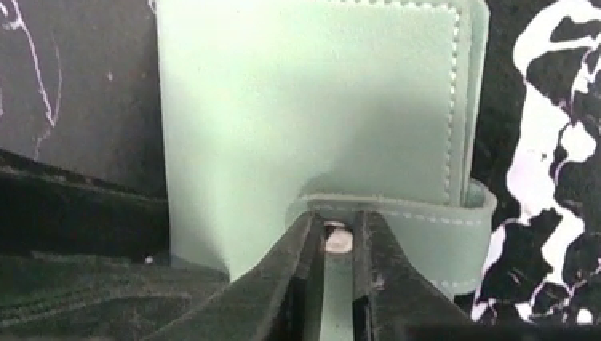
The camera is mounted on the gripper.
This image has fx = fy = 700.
A string stretched from the card holder seen at (309, 98) to the point at (409, 119) would measure 0.023 m.
Along the camera's viewing axis, the card holder seen at (309, 98) is 0.153 m out.
From the viewpoint of this photo, the point at (409, 119) is 0.145 m away.
The camera depth at the point at (206, 279) is 0.174 m.
Comparing how far the point at (469, 82) and the point at (237, 108) are from the camera, the nearer is the point at (469, 82).
The camera sees the point at (528, 164) at a depth of 0.153 m.
